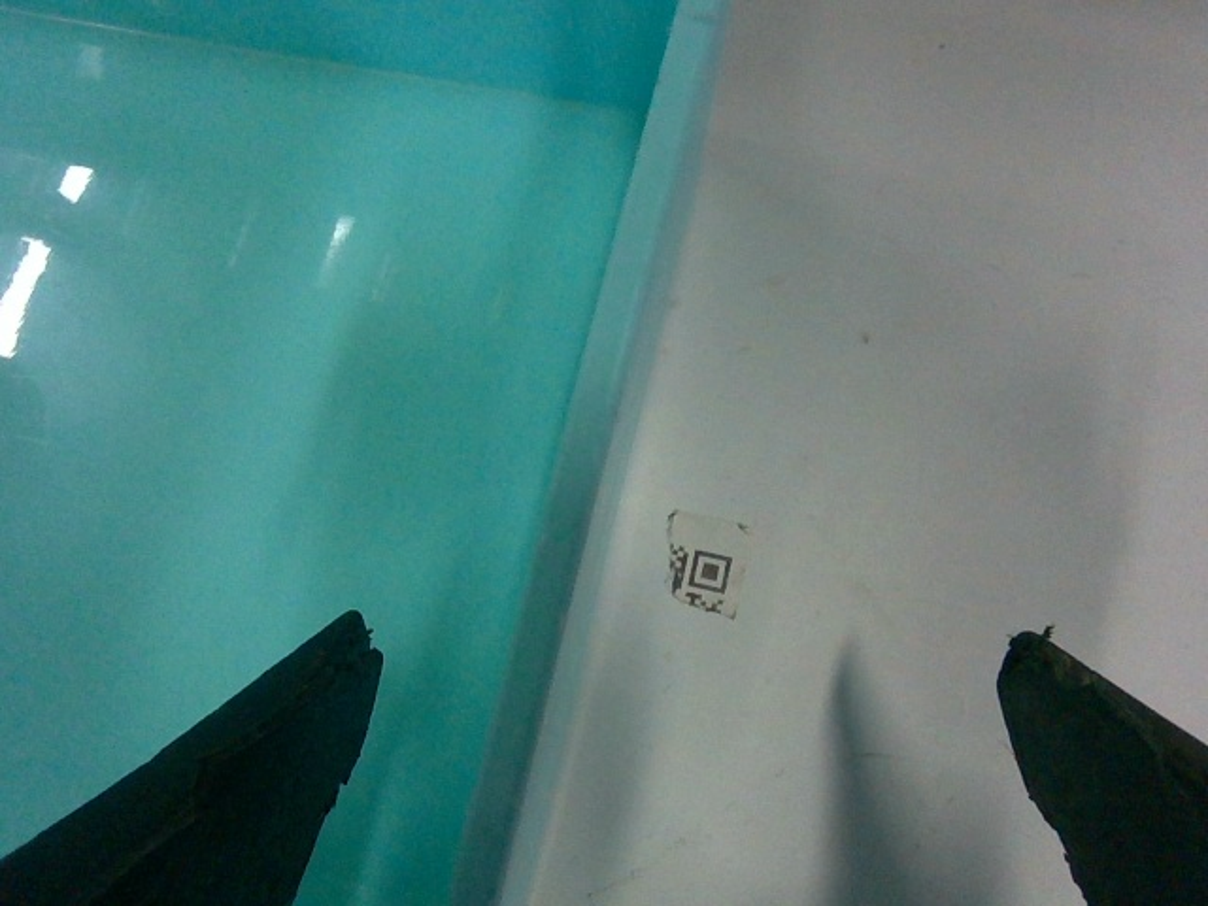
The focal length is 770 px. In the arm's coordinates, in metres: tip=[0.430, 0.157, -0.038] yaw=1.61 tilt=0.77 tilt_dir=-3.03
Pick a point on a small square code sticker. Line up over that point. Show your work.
Small square code sticker: pixel (708, 563)
Spot straight below the gripper: (685, 650)
Offset right in the image ≈ 0.005 m
Offset up in the image ≈ 0.018 m
Image right, in the arm's axes = (cos(yaw), sin(yaw)) = (cos(1.61), sin(1.61)) = (-0.039, 0.999)
Image up, in the arm's axes = (-sin(yaw), cos(yaw)) = (-0.999, -0.039)
Move = offset right × image right + offset up × image up = 0.005 × (-0.039, 0.999) + 0.018 × (-0.999, -0.039) = (-0.018, 0.004) m
Target = tip + move = (0.430, 0.157) + (-0.018, 0.004) = (0.412, 0.161) m
Length of the move = √((-0.018)² + 0.004²) = 0.018 m
Already lined up (within 0.02 m)? 0.018 < 0.02, so yes
